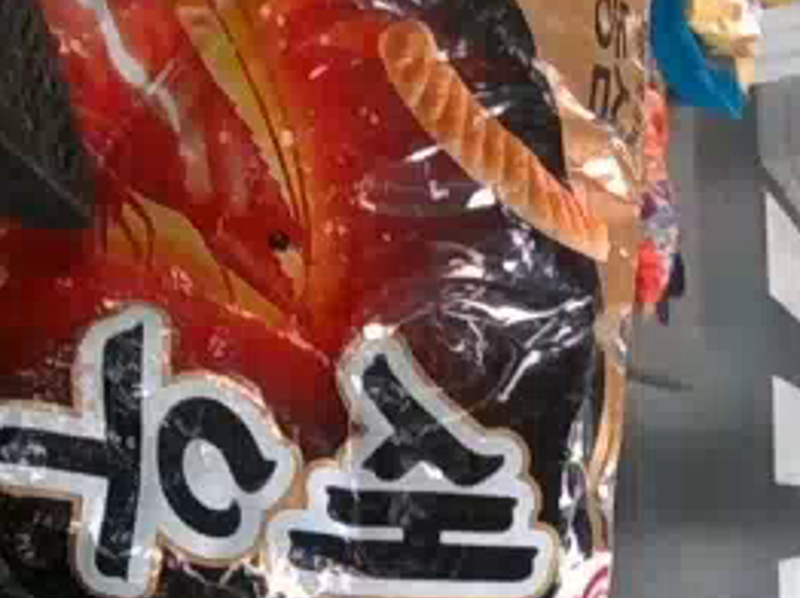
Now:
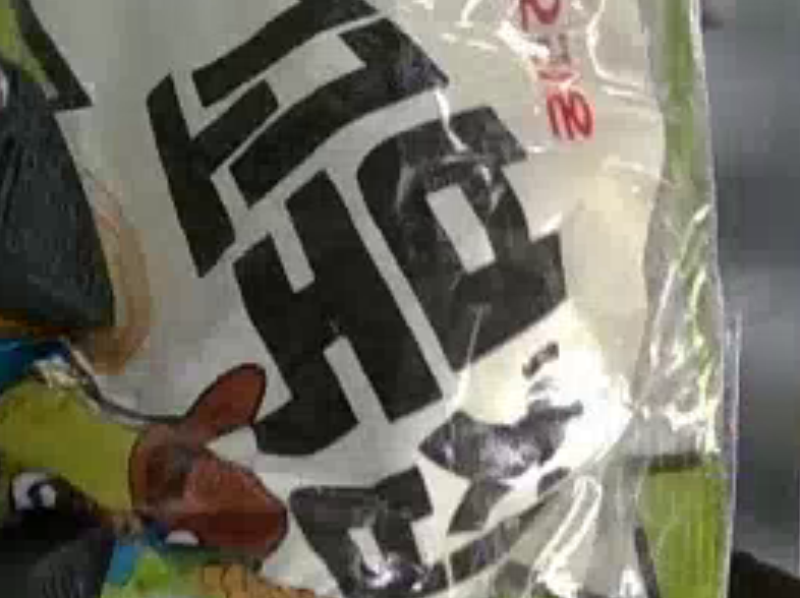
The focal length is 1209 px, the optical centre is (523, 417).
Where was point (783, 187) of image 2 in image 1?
[748, 473]
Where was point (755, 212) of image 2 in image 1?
[724, 497]
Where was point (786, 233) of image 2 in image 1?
[753, 515]
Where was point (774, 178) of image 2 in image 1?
[740, 464]
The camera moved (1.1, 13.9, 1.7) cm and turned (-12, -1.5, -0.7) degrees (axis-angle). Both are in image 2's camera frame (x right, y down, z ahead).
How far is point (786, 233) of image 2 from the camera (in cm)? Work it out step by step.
Same point in image 1: (753, 515)
Lens distortion: small
Without the rotation = (753, 515) rotated by (12, 1.5, 0.7) degrees = (788, 264)
Parallax in y = 264 - 233 = 31 px
Pixels from centre = 264 - 417 = -153 px
Depth = (focal length * move down - pixels from centre * move ahead) / parallax = (1209 * 13.9 - (-153) * 1.7) / 31 = (16805.1 - (-260.1)) / 31 = 17065.2 / 31 = 550.5 cm
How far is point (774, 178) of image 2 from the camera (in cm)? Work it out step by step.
Same point in image 1: (740, 464)
Lens distortion: small
Without the rotation = (740, 464) rotated by (12, 1.5, 0.7) degrees = (777, 211)
Parallax in y = 211 - 178 = 33 px
Pixels from centre = 211 - 417 = -206 px
Depth = (focal length * move down - pixels from centre * move ahead) / parallax = (1209 * 13.9 - (-206) * 1.7) / 33 = (16805.1 - (-350.2)) / 33 = 17155.3 / 33 = 519.9 cm
